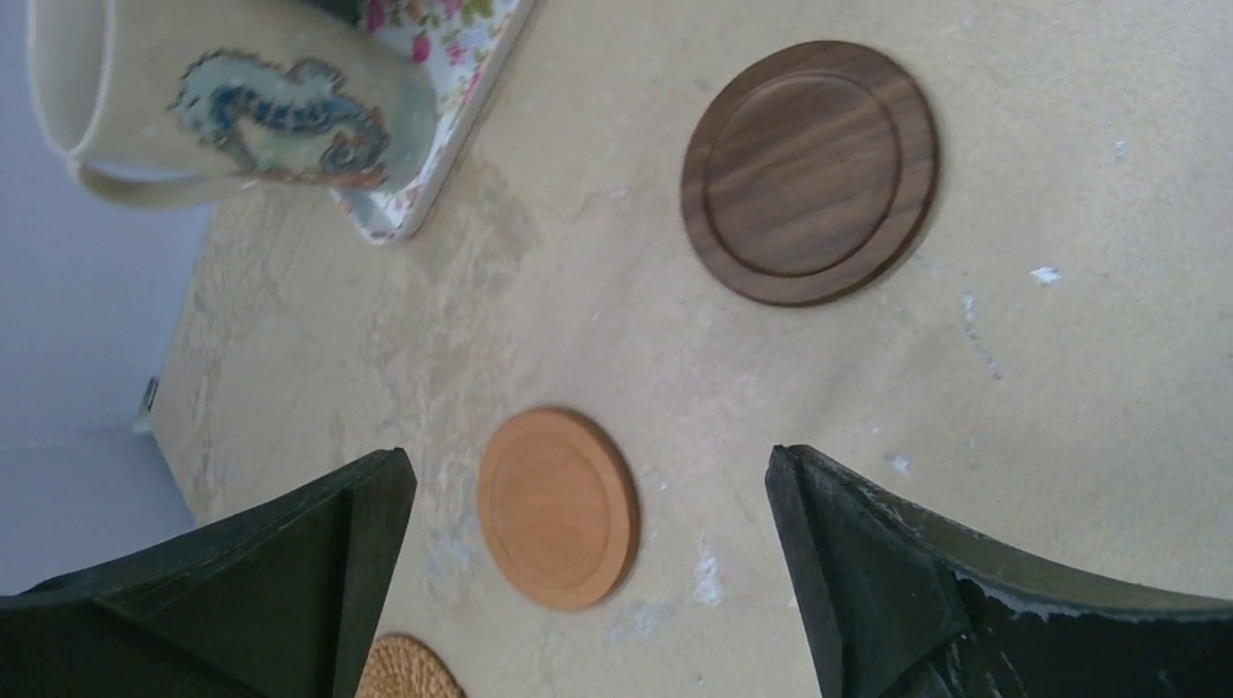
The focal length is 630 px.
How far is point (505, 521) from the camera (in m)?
0.295
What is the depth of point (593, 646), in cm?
27.6
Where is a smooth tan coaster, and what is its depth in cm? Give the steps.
Position in the image: (559, 500)
Edges: (558, 410), (558, 608)
Span in the image = 608 - 410 = 198 px
Physical span ≈ 8.8 cm
Distance from the camera = focal length * physical span / span in the image = 630 * 8.8 / 198 = 28.0 cm
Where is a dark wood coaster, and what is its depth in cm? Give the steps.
Position in the image: (810, 156)
Edges: (689, 234), (931, 113)
Span in the image = sqrt((931 - 689)^2 + (234 - 113)^2) = 271 px
Physical span ≈ 8.8 cm
Distance from the camera = focal length * physical span / span in the image = 630 * 8.8 / 271 = 20.5 cm
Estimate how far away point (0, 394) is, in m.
0.493
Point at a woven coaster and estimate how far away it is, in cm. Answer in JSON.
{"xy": [404, 669], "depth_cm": 34.2}
